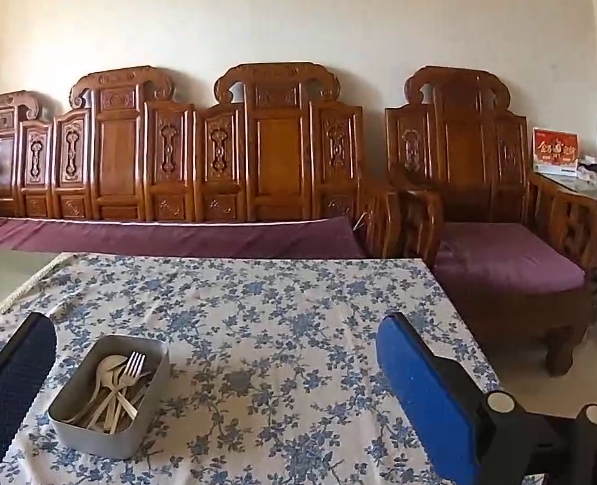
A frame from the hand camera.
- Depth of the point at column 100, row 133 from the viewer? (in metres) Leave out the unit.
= 1.58
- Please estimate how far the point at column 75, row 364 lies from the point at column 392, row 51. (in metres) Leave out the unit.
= 1.62
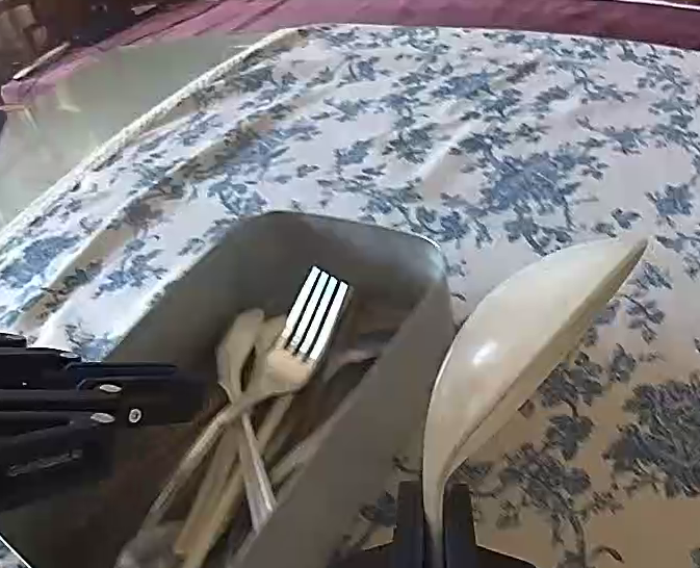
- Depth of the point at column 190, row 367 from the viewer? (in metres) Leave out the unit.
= 0.32
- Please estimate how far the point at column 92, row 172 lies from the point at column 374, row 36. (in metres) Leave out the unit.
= 0.35
